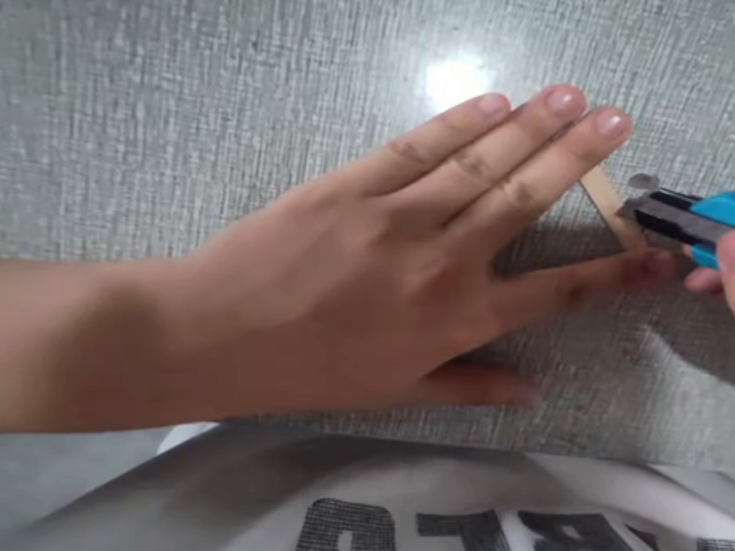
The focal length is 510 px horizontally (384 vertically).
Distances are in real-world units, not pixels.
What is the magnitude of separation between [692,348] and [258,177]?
7.54 inches

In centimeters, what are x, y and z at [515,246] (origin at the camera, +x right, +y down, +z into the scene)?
(5.7, -1.5, 18.9)

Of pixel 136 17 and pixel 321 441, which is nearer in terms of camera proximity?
pixel 136 17

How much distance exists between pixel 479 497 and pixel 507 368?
0.266 feet

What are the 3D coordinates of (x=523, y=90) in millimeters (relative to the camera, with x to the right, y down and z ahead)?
(54, -84, 173)

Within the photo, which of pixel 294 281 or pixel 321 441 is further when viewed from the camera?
pixel 321 441

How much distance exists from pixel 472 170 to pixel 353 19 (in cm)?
7.4

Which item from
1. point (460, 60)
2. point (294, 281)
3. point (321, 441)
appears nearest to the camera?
point (294, 281)

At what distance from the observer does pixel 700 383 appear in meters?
0.197

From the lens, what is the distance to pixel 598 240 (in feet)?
0.605

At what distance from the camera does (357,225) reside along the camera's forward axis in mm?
150

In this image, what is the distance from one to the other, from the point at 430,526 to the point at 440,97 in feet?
0.705

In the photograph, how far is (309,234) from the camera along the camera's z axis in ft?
0.497

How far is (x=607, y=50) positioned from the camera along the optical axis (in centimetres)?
16.7

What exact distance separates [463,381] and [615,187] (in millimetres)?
110

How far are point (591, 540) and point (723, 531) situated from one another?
6.0cm

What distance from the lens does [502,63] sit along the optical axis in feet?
0.562

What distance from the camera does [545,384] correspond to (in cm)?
20.2

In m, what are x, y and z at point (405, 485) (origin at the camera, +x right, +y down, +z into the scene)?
(0.016, 0.116, 0.209)

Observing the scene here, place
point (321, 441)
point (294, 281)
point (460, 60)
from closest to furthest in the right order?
point (294, 281) < point (460, 60) < point (321, 441)

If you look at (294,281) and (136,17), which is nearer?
(294,281)

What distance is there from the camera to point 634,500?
8.11 inches

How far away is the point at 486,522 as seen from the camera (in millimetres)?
199
